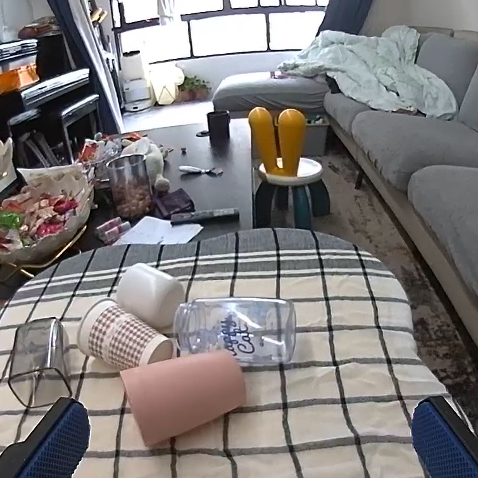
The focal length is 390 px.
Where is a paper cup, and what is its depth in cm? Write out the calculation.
Location: (175, 395)
Edges: (176, 358), (198, 426)
Apparent span = sqrt((198 - 176)**2 + (426 - 358)**2) = 71 px
True span ~ 6.5 cm
Depth = focal length * true span / apparent span = 390 * 6.5 / 71 = 35.7 cm
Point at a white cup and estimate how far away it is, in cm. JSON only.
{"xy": [150, 295], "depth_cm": 45.0}
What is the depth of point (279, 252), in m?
0.588
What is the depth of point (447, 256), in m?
0.958
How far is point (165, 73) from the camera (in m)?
4.202
